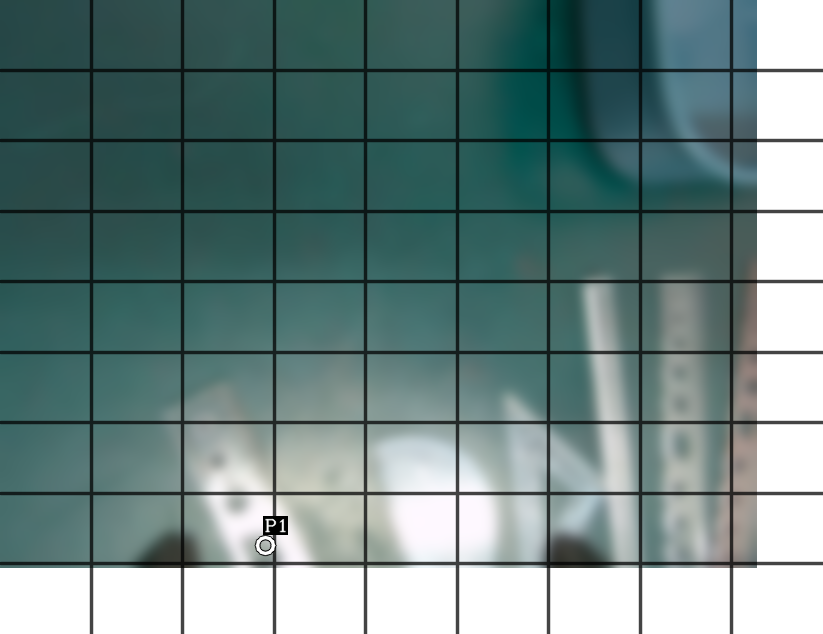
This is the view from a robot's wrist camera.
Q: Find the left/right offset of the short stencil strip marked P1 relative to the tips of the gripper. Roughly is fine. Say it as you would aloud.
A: five centimetres to the left
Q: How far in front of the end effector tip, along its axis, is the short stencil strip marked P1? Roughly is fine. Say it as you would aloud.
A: nine centimetres
